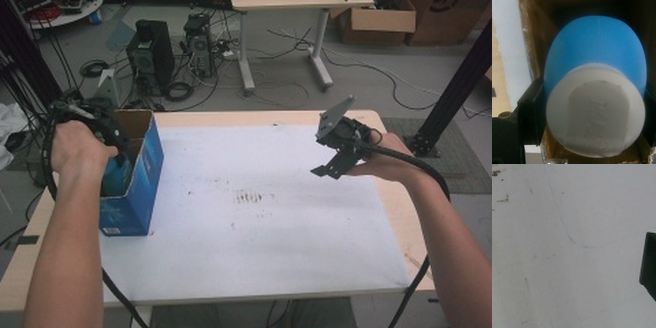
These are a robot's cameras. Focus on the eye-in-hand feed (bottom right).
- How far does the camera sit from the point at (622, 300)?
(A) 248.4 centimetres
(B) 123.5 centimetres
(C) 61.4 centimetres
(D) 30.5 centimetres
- D
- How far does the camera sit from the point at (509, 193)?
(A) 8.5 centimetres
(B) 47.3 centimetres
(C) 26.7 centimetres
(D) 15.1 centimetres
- C
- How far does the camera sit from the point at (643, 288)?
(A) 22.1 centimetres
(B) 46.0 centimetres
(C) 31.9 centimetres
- C
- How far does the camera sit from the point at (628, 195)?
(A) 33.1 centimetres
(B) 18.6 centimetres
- A
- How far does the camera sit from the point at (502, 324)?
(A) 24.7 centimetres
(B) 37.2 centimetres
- A
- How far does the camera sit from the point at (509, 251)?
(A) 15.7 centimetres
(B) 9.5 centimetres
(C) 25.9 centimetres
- C
